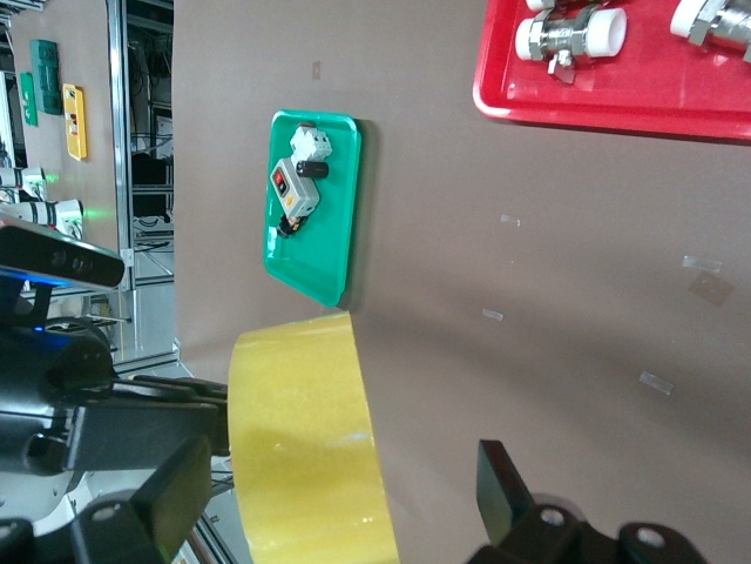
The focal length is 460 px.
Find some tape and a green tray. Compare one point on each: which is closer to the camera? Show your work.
Tape: at (648, 378), depth ≈ 48.1 cm
Green tray: at (309, 261), depth ≈ 89.6 cm
Depths: 48.1 < 89.6
Closer: tape
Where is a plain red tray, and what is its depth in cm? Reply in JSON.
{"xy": [665, 85], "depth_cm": 43.4}
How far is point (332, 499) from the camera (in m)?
0.147
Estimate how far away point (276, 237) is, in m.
0.946
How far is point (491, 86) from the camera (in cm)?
55.1
